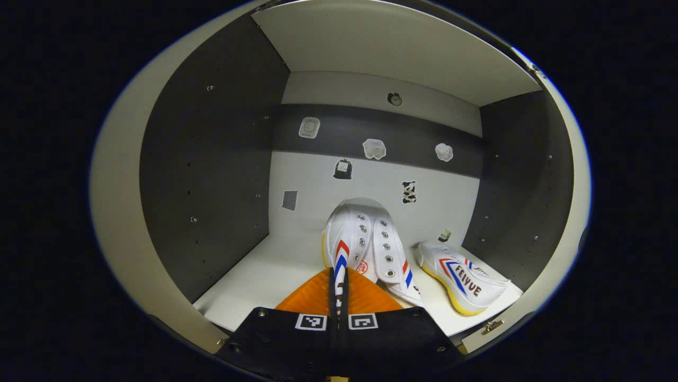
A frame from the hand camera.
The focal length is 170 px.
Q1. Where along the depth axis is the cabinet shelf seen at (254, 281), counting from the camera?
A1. The estimated depth of the cabinet shelf seen at (254, 281) from the camera is 0.192 metres.

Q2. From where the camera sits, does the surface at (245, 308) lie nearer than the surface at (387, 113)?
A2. Yes

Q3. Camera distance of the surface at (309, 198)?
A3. In camera coordinates, the surface at (309, 198) has a depth of 0.327 metres.

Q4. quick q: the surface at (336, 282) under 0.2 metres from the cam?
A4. Yes

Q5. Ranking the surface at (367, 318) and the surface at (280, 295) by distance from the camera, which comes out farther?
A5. Checking the surface at (367, 318) against the surface at (280, 295), the farther from the camera turns out to be the surface at (280, 295).

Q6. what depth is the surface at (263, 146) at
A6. From the lens, the surface at (263, 146) is about 0.275 metres away.

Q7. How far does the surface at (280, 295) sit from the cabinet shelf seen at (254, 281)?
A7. Between the cabinet shelf seen at (254, 281) and the surface at (280, 295), the distance is 0.049 metres.

